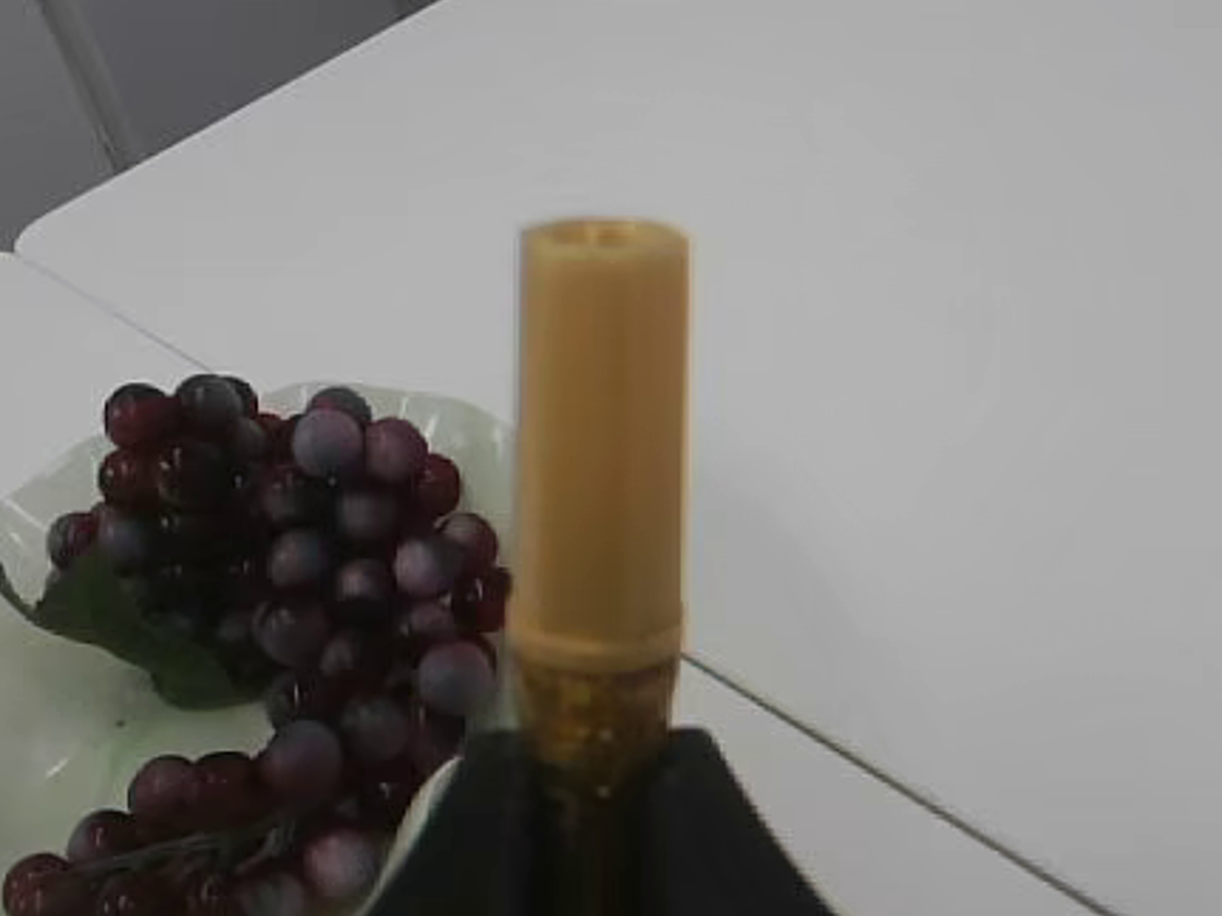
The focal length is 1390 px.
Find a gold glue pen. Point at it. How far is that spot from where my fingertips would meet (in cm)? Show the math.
Where the fingertips would meet: pixel (583, 770), depth ≈ 12.1 cm
Gold glue pen: pixel (605, 285), depth ≈ 9.5 cm
Ahead = object depth − fingertip depth = 9.5 − 12.1 = -2.6 cm
Right of the fingertips ≈ 0.2 cm
Down from the fingertips ≈ -3.9 cm
Straight-line distance = √(ahead² + right² + down²) = √((-2.6)² + 0.2² + (-3.9)²) = 4.7 cm
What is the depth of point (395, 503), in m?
0.382
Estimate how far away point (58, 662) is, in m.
0.417
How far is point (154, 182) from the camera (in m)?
0.759
